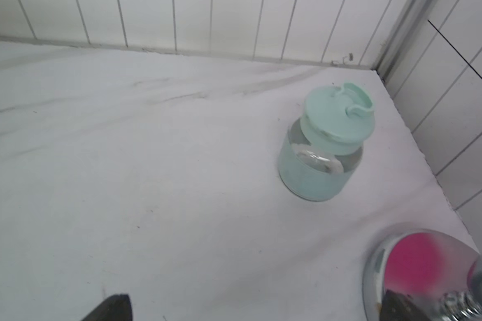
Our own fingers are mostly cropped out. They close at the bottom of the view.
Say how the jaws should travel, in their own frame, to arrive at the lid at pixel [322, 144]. Right: 6.1 cm, down: 2.3 cm, forward: 17.6 cm.
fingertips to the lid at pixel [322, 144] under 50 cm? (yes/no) Yes.
